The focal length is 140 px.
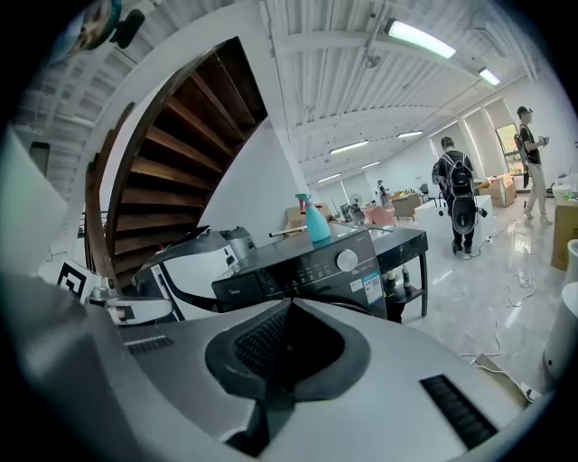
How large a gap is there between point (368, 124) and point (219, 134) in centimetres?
356.7

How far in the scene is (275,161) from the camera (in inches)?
70.86

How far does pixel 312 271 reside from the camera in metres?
0.403

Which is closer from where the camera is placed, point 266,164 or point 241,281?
point 241,281

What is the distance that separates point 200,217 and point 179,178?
0.762 meters

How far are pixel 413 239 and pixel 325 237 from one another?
29.81 inches

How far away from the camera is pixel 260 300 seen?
0.428 metres

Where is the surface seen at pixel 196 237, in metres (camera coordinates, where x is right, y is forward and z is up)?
(-0.584, 0.744, -0.029)

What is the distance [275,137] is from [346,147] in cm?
255.0

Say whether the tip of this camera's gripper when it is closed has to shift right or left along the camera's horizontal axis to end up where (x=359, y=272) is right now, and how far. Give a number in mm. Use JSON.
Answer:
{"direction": "right", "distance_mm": 224}

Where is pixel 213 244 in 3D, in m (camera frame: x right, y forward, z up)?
(-0.479, 0.776, -0.068)

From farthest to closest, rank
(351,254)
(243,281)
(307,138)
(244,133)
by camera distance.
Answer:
1. (307,138)
2. (244,133)
3. (243,281)
4. (351,254)

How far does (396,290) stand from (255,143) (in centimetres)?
245.2

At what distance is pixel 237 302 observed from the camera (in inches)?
17.41

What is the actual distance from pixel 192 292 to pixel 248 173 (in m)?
1.640

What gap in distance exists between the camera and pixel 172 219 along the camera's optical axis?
1.364m

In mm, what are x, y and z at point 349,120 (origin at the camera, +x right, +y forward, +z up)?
(1221, 2275, 2383)

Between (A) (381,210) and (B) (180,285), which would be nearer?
(B) (180,285)

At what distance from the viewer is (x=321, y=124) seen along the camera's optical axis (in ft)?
7.473

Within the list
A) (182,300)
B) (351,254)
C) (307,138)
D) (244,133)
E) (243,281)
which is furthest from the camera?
(307,138)

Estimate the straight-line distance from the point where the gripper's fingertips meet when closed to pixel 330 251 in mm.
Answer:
318

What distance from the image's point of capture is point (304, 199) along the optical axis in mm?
519

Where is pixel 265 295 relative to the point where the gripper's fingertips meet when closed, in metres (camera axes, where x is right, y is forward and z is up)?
(-0.079, 0.318, -0.154)

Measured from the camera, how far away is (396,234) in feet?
3.114

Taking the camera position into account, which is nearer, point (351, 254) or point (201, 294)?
point (351, 254)

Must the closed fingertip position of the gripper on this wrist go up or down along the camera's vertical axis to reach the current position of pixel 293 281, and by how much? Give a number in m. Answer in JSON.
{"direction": "down", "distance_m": 0.099}

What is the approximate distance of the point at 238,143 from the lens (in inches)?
65.57
